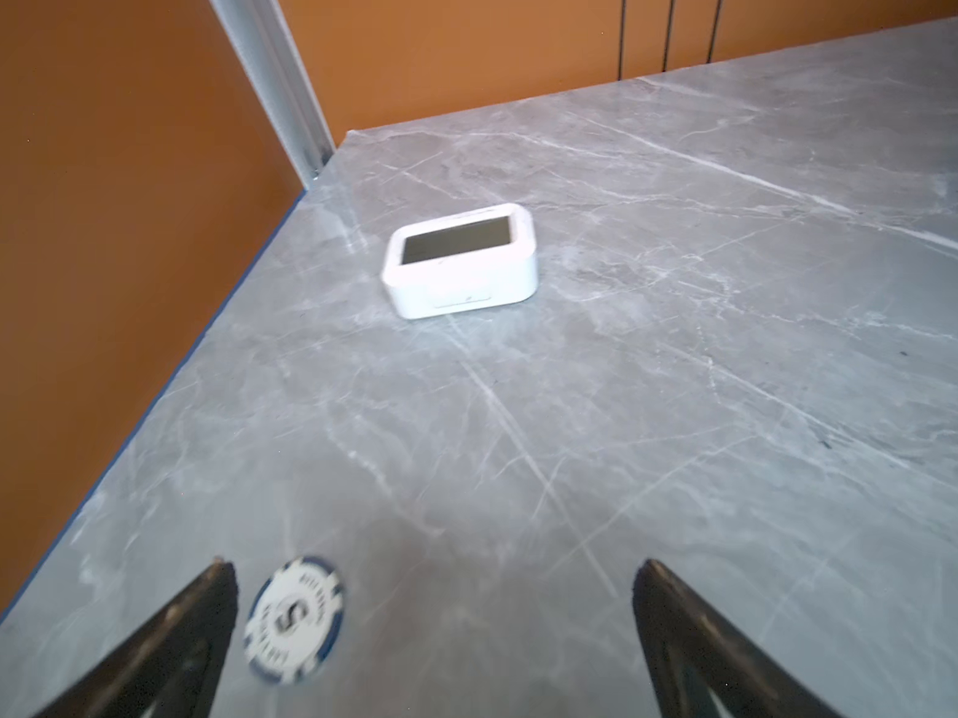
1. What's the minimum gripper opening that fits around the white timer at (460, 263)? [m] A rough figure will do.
0.06 m
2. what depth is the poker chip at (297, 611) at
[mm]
163 mm
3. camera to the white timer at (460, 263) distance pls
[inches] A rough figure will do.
9 in
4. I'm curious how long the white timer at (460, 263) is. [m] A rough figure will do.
0.09 m
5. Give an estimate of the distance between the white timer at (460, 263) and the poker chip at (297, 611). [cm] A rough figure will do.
17 cm
